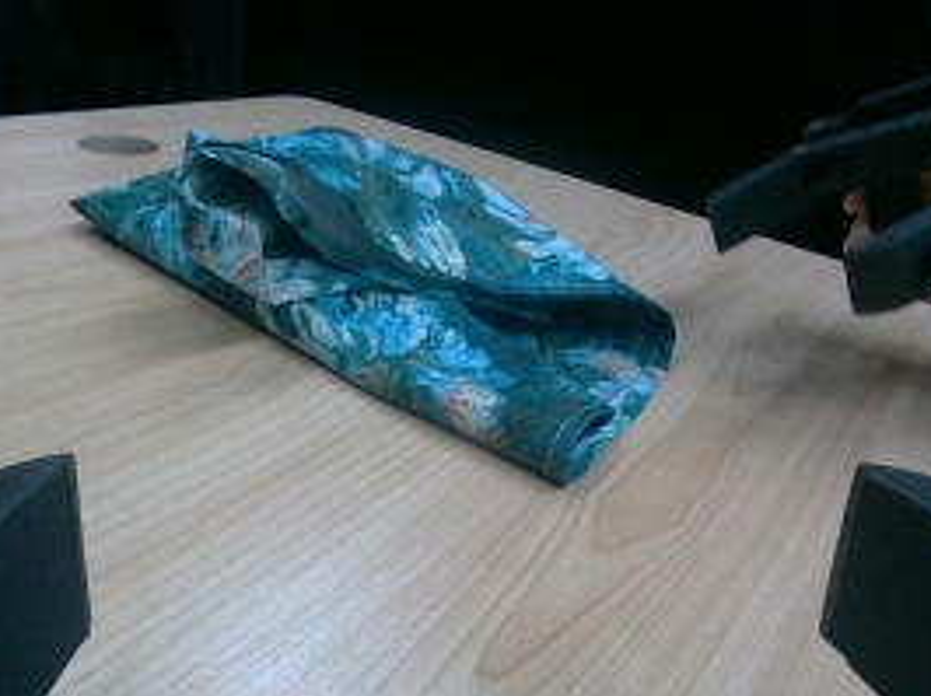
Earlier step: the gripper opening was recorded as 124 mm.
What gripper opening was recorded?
124 mm

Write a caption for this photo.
A folded floral cloth lies on a wood-grain table between dark robot grippers.

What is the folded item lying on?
A wooden table

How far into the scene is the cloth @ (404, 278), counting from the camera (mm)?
280

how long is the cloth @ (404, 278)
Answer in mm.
179

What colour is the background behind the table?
Black

